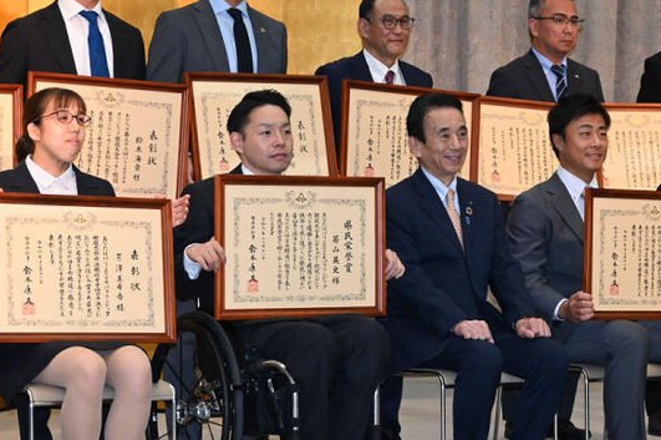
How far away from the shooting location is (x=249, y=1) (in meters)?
7.10

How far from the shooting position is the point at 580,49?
936cm

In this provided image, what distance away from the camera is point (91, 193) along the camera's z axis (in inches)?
165

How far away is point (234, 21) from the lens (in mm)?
5150

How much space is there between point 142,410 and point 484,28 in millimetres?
5619

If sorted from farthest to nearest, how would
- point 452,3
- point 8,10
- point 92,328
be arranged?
1. point 452,3
2. point 8,10
3. point 92,328

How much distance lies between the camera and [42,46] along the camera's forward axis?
4778mm

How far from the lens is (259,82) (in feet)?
15.6

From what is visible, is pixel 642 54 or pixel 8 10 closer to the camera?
pixel 8 10

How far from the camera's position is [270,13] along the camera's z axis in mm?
7171

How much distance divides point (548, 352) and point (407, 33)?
1515mm

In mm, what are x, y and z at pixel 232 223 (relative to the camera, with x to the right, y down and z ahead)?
(-276, 10, 4078)

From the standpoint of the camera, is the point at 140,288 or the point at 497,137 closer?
the point at 140,288

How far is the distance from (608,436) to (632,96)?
5.31 metres

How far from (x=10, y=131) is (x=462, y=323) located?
152 centimetres

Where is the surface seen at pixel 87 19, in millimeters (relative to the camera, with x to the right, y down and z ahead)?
(-816, -674, 4883)

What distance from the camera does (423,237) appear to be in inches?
177

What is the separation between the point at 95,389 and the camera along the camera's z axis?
376 centimetres

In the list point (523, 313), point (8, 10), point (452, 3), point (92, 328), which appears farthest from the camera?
point (452, 3)

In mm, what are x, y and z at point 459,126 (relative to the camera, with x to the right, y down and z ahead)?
(401, -289, 4507)

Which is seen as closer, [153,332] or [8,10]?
[153,332]

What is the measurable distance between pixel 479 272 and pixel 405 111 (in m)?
0.76

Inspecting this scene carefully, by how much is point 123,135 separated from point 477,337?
1.26 meters
